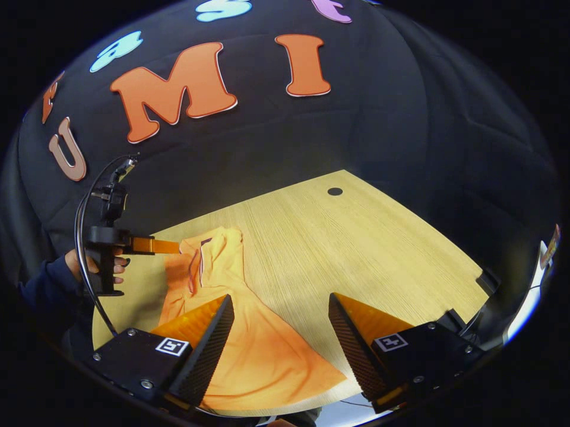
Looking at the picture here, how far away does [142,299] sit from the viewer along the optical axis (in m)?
0.352

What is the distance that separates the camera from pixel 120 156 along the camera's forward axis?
41.2 centimetres

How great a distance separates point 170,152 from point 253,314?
55.7 centimetres

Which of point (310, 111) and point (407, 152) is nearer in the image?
point (310, 111)

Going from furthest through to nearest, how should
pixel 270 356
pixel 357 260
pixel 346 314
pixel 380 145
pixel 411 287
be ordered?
pixel 380 145 > pixel 357 260 > pixel 411 287 > pixel 270 356 > pixel 346 314

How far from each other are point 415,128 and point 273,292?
2.923ft

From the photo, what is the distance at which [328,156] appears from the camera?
0.682m

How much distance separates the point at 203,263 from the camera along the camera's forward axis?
43.5cm

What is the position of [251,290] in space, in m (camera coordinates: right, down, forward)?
(-0.070, 0.186, 0.372)

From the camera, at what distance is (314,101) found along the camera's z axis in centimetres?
50.9

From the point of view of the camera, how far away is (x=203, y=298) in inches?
13.81

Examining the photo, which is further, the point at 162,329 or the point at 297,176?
the point at 297,176

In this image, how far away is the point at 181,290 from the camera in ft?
1.215

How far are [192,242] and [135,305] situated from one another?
0.940 feet

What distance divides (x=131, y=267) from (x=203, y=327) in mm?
610

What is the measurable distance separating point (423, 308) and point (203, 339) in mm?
378

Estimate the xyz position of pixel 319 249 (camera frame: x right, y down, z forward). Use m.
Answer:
(0.084, 0.097, 0.446)

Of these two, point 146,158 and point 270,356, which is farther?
point 146,158

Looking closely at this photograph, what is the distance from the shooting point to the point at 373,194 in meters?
0.598

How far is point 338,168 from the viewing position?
73.8cm

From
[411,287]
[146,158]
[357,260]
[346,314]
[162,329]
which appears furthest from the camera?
[146,158]

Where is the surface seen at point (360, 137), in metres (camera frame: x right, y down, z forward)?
(0.287, -0.325, 0.632)

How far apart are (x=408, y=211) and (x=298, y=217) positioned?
0.342m
